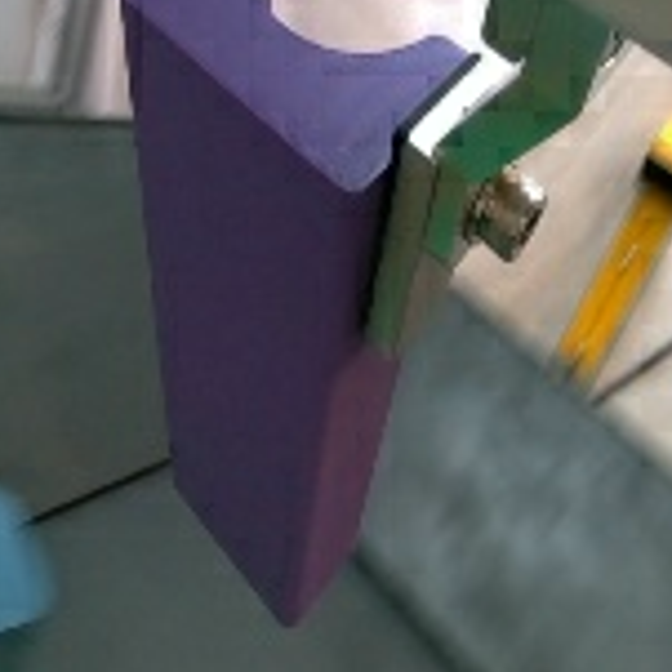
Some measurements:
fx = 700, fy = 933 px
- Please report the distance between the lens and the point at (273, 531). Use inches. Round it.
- 7 in
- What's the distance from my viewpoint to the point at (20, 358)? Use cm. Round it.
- 45 cm
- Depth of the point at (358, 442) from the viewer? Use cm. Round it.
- 17 cm
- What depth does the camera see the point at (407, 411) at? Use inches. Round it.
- 25 in
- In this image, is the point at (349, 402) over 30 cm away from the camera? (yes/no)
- no
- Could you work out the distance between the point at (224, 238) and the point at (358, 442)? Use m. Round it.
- 0.06 m
